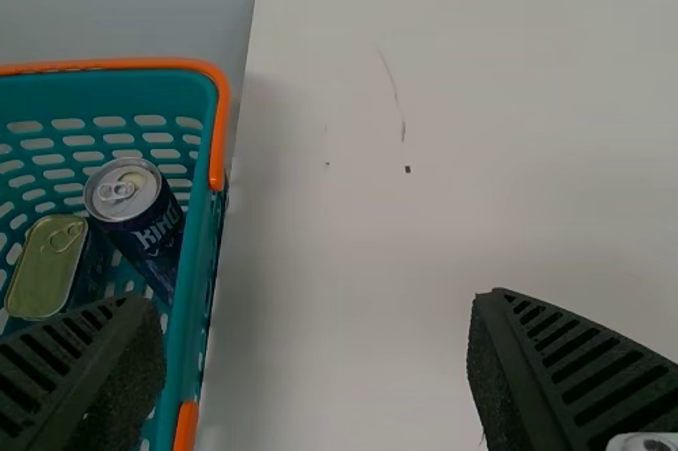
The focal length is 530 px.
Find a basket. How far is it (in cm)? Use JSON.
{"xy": [12, 137], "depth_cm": 42.9}
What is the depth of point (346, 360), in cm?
32.0
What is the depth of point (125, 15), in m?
0.523
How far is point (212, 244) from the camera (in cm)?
32.9
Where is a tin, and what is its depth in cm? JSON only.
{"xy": [63, 259], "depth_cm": 46.5}
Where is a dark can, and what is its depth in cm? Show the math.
Location: (129, 201)
Opposite edges: (119, 248), (176, 200)
Span in the image = √((176 − 119)² + (248 − 200)²) = 75 px
Real span ≈ 5.3 cm
Distance from the camera = focal length × real span / span in the image = 530 × 5.3 / 75 = 37.5 cm
